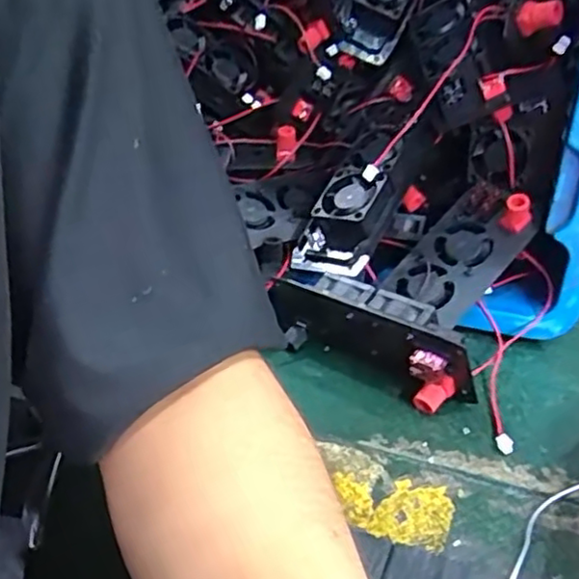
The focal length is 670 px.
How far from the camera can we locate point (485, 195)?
1.600 feet

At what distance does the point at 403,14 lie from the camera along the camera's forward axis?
57.6cm

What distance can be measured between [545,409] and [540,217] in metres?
0.138

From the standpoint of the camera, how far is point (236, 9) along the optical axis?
0.566m

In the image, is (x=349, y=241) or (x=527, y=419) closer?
(x=527, y=419)

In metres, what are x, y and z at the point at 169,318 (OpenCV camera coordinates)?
(-0.047, 0.013, 0.261)

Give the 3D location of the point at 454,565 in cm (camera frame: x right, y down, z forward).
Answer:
(6.9, 11.8, 27.6)

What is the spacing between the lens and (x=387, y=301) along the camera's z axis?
407mm

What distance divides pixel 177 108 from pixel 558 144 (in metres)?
0.311

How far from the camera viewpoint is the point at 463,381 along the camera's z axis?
38.2cm

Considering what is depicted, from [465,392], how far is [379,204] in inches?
5.84

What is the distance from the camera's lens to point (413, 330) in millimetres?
379

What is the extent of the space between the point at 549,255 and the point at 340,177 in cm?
14.7

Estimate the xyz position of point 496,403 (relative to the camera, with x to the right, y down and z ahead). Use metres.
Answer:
(0.120, 0.069, 0.397)

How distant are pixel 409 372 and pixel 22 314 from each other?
23.2 centimetres

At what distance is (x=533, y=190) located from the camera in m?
0.488

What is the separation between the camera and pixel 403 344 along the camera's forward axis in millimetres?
394

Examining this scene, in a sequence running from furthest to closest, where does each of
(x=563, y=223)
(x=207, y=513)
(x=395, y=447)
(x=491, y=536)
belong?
1. (x=563, y=223)
2. (x=395, y=447)
3. (x=491, y=536)
4. (x=207, y=513)

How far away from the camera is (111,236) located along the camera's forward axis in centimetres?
24.5

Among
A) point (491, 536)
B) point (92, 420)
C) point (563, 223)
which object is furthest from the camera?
point (563, 223)

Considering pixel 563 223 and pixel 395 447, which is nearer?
pixel 395 447

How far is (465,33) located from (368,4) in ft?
0.362

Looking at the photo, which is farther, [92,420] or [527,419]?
[527,419]
